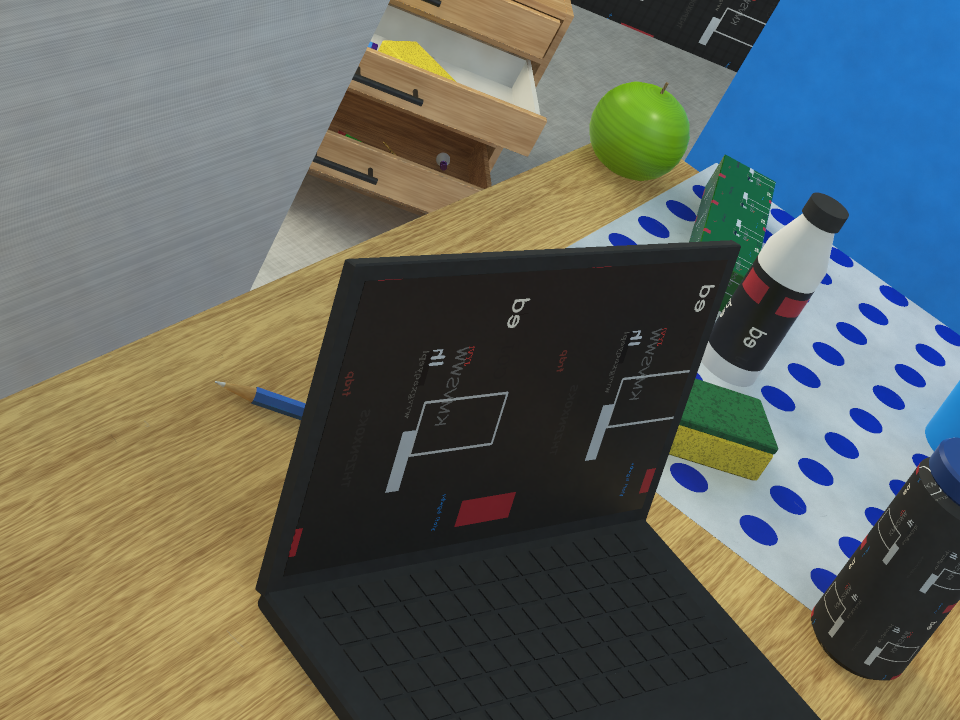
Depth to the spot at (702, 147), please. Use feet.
6.7
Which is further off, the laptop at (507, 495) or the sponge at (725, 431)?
sponge
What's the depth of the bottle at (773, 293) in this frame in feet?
4.7
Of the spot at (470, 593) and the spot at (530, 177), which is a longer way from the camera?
spot at (530, 177)
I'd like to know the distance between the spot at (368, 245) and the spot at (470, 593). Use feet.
1.2
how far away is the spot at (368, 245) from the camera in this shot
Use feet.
4.6
